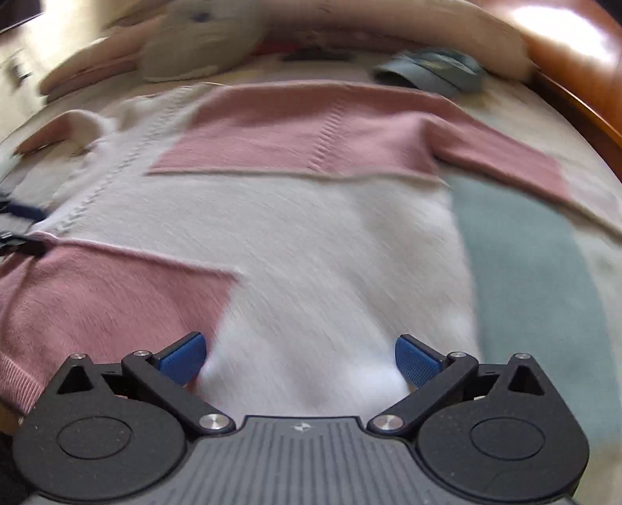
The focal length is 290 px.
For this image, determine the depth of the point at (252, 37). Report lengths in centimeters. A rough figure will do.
57
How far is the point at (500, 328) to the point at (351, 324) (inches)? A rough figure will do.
4
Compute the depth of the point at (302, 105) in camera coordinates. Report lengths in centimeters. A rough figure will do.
35
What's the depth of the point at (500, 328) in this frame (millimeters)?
175
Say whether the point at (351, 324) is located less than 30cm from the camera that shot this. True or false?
true
